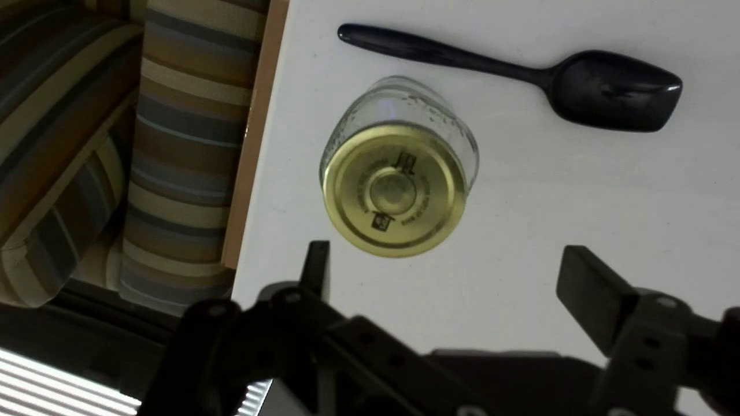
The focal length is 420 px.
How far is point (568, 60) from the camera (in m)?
0.32
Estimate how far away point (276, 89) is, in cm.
35.5
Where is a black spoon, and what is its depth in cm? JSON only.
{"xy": [510, 69], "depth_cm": 32.4}
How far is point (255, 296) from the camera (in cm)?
43.4
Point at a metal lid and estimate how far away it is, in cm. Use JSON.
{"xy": [395, 190], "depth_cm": 18.6}
